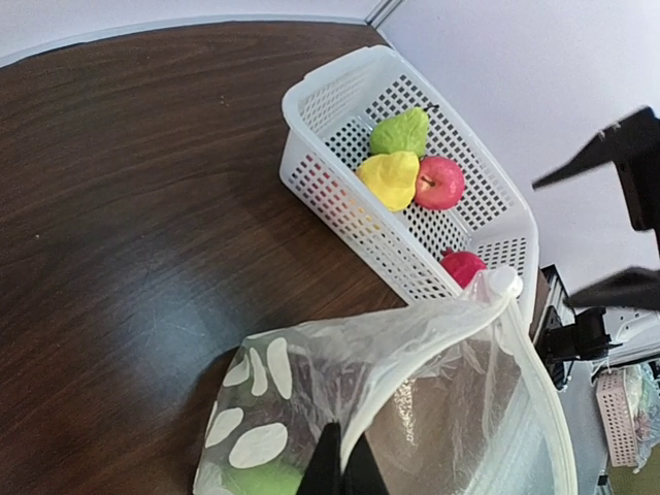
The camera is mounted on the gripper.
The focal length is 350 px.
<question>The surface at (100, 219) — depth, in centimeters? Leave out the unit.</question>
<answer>24.0</answer>
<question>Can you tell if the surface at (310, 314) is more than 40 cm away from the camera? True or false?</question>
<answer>false</answer>
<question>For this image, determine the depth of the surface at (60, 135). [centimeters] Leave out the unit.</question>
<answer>23.4</answer>
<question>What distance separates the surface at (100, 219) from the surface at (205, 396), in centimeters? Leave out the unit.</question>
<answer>16.9</answer>
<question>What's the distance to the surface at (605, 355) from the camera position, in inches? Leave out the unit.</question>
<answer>18.0</answer>
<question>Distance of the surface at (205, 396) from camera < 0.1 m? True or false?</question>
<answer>false</answer>
